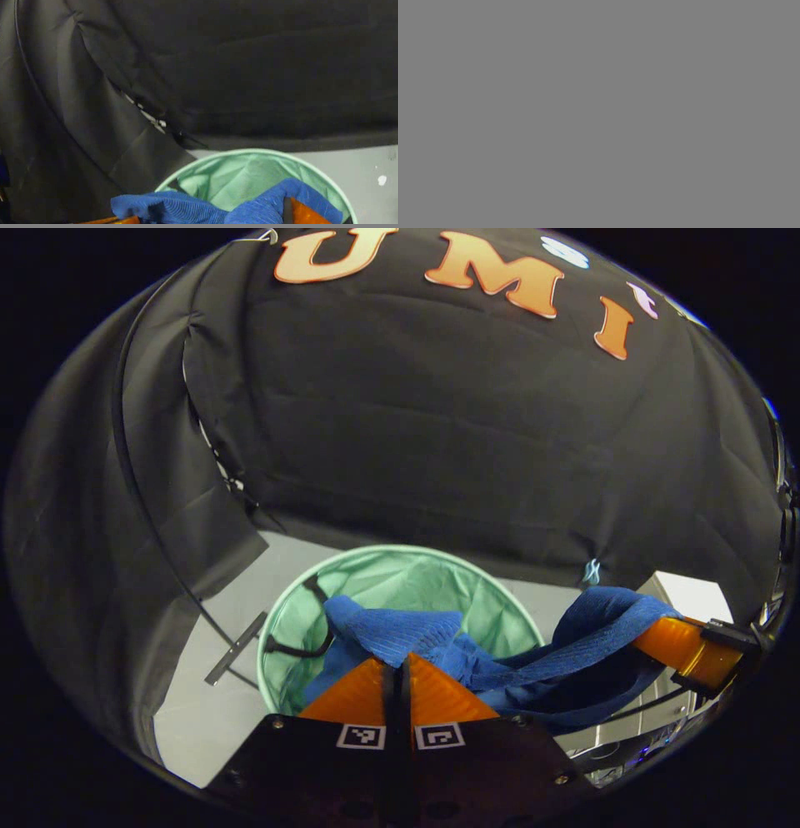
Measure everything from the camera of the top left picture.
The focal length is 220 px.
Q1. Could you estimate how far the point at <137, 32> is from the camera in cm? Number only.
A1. 80.2

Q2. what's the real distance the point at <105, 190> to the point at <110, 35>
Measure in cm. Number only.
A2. 71.1

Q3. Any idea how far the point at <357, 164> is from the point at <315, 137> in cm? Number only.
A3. 23.2

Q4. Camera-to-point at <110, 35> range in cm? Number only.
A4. 86.6

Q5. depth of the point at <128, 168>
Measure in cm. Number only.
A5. 93.9

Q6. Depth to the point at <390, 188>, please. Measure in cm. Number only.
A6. 52.2

